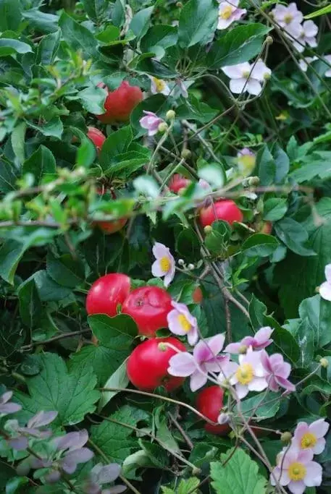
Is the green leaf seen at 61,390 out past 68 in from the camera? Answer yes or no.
no
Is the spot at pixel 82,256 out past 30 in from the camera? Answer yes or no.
yes
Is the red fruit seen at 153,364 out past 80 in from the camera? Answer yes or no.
no
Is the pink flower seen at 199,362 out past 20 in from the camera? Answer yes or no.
yes
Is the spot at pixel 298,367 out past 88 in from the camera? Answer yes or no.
no
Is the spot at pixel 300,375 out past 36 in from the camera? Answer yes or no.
yes
